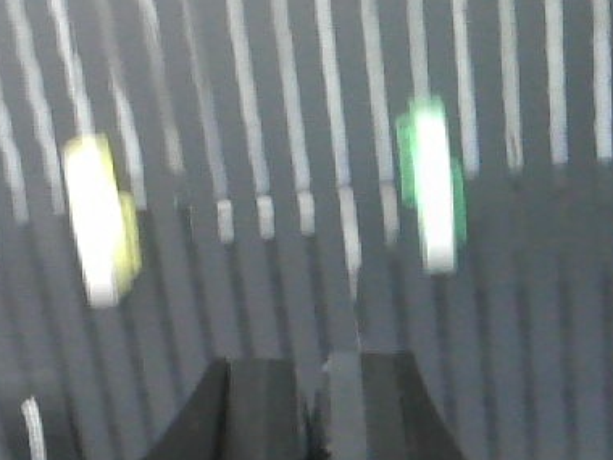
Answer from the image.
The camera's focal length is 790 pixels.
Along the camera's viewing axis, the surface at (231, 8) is 28.7 cm out.
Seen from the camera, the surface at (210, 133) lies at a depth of 30.0 cm.
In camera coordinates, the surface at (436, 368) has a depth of 32.7 cm.
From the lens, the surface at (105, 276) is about 32.0 cm away.
